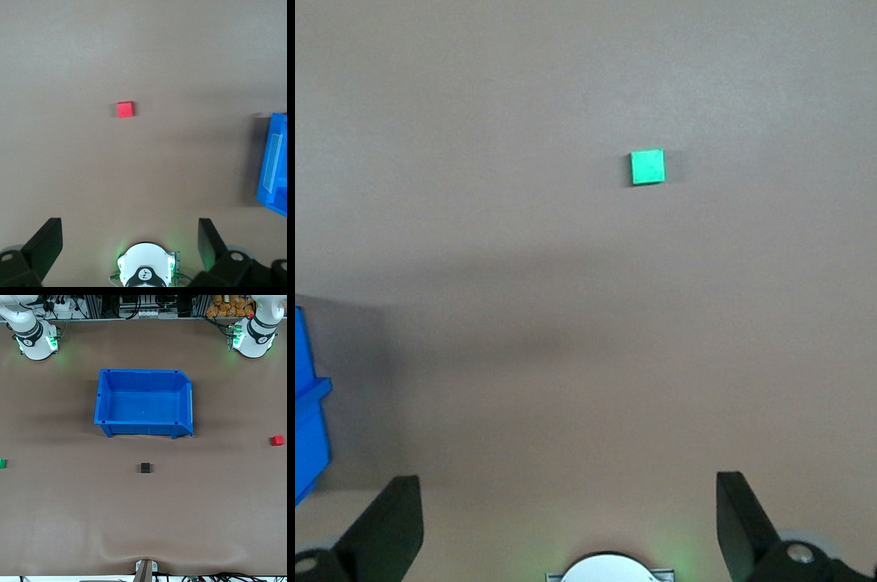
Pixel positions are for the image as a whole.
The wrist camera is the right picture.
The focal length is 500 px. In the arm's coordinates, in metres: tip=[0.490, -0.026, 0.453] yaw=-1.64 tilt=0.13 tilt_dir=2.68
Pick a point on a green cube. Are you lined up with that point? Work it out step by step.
Green cube: pixel (646, 165)
Where the gripper would land: (609, 260)
Error right in the picture: about 0.044 m
Error up in the picture: about 0.110 m
Picture right, in the arm's axes = (cos(yaw), sin(yaw)) = (cos(-1.64), sin(-1.64)) = (-0.069, -0.998)
Picture up, in the arm's axes = (-sin(yaw), cos(yaw)) = (0.998, -0.069)
Move = error right * picture right + error up * picture up = 0.044 * (-0.069, -0.998) + 0.110 * (0.998, -0.069) = (0.107, -0.052) m
New position = tip + move = (0.490, -0.026) + (0.107, -0.052) = (0.597, -0.078) m
Distance to move = sqrt(0.107^2 + (-0.052)^2) = 0.119 m
Lined up (within 0.02 m)? 0.119 >= 0.02, so no
